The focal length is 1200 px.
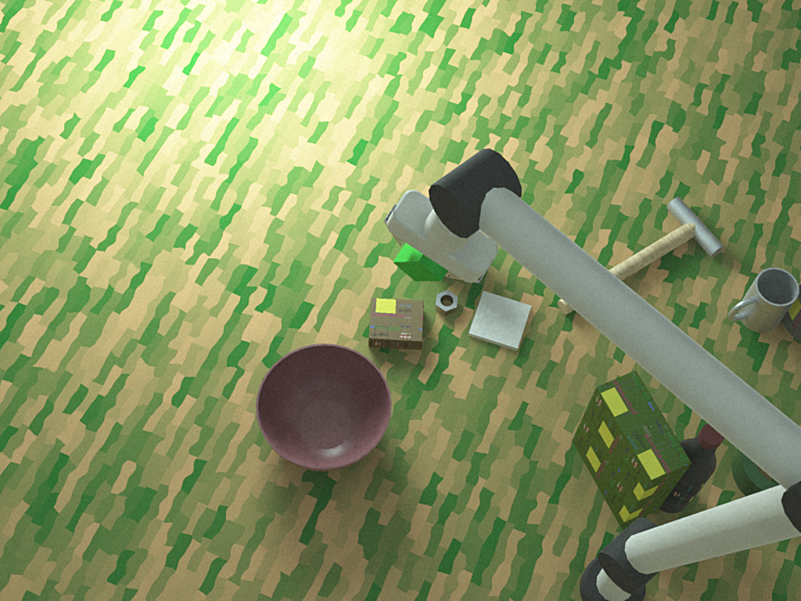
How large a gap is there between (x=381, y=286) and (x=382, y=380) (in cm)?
20.9

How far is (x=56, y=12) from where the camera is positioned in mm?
2097

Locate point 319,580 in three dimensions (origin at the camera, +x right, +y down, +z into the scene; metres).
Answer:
(-0.111, 0.384, 1.649)

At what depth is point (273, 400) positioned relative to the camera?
5.683ft

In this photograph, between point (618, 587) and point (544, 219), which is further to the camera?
point (618, 587)

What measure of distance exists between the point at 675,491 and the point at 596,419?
14.9cm

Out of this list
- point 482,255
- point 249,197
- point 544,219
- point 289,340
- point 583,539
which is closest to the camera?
point 544,219

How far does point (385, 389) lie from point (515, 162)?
1.633 feet

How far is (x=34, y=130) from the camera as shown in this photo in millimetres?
1979

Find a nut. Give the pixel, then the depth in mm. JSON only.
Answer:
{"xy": [444, 308], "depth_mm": 1834}

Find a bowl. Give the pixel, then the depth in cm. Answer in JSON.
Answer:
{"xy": [323, 407], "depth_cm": 176.4}

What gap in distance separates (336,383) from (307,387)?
0.043 meters

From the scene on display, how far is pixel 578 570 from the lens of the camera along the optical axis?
166.9cm

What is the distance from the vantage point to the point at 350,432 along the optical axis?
5.733 feet

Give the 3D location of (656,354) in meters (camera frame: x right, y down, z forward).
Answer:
(0.237, 0.050, 1.111)

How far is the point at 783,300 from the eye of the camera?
1846 millimetres

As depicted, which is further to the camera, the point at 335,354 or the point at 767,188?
the point at 767,188

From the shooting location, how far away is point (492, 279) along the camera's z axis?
6.169 feet

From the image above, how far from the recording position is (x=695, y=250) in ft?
6.299
